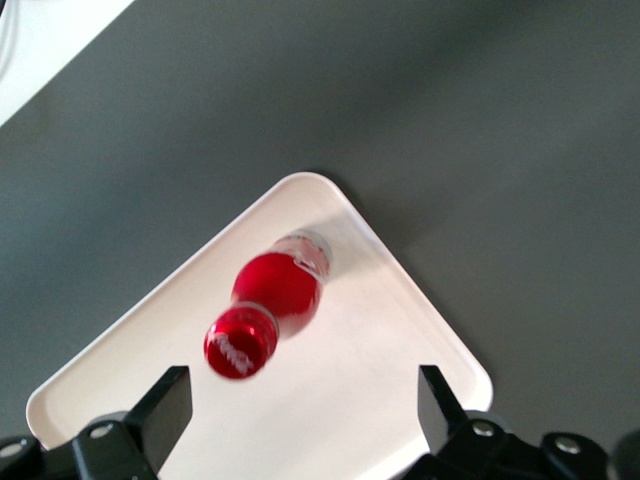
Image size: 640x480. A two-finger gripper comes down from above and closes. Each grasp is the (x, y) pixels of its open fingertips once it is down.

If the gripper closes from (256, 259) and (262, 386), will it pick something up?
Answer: Yes

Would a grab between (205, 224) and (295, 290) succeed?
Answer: No

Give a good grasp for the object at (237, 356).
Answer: [[211, 293], [295, 356]]

